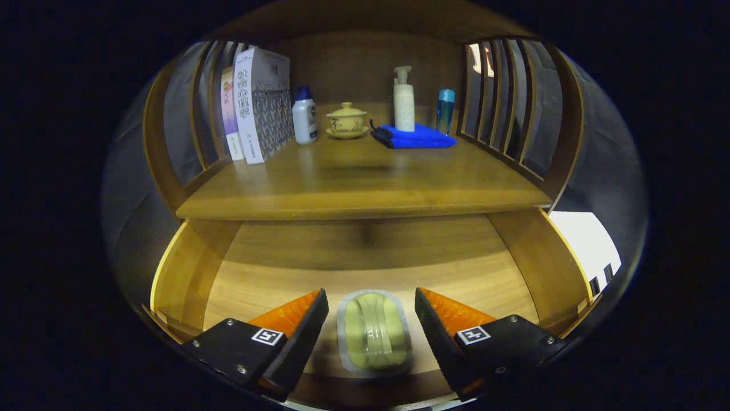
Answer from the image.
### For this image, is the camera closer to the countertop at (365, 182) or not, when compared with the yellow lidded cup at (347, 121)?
yes

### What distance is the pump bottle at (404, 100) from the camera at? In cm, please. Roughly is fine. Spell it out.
thirty-one centimetres

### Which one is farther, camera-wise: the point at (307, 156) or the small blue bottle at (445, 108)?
the small blue bottle at (445, 108)

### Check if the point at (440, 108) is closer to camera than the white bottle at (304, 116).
no

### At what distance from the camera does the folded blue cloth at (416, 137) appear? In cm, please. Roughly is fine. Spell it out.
twenty-nine centimetres

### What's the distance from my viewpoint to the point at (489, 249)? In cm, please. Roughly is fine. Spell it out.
twenty-five centimetres

